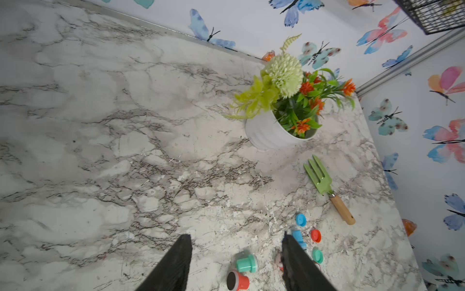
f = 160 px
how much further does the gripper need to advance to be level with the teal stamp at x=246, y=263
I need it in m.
0.106 meters.
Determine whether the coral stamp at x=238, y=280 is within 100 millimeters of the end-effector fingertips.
No.
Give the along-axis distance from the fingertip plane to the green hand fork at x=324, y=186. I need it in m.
0.292 meters.
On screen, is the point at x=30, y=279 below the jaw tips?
Yes.
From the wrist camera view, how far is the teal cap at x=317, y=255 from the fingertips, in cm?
38.1 centimeters.
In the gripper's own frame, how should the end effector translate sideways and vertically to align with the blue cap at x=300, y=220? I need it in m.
0.155 meters right, 0.224 meters down.
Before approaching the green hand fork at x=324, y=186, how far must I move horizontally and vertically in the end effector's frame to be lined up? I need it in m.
0.246 meters right, 0.202 meters down.
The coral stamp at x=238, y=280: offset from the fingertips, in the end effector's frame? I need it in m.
0.005 meters right, 0.207 meters down, 0.081 meters forward.
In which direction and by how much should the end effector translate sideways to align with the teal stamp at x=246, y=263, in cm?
2.0 centimeters right.
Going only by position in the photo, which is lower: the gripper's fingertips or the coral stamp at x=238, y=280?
The coral stamp at x=238, y=280.
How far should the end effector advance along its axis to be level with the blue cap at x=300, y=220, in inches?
8.2 inches.
